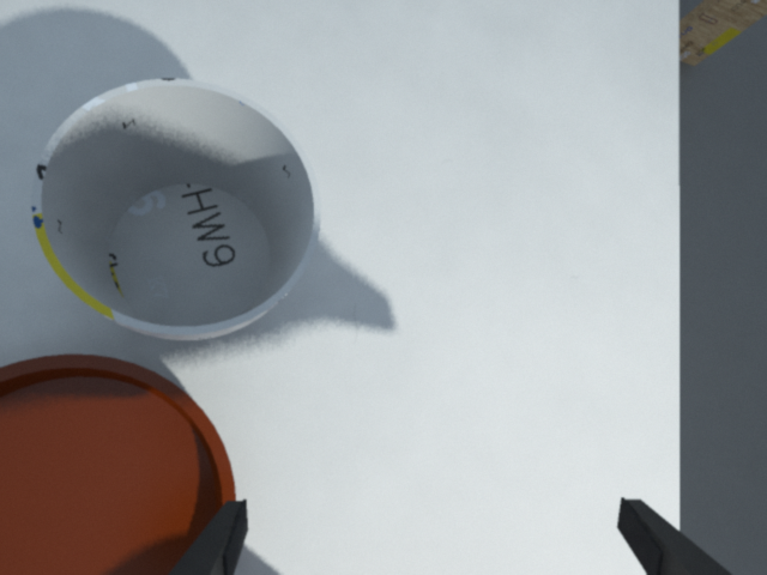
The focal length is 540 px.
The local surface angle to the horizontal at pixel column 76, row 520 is 0°.
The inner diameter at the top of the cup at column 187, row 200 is 6 centimeters.
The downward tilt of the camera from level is 68°.
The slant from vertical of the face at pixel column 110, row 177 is 9°.
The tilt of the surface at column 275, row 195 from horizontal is 81°.
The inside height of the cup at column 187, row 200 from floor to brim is 5 centimeters.
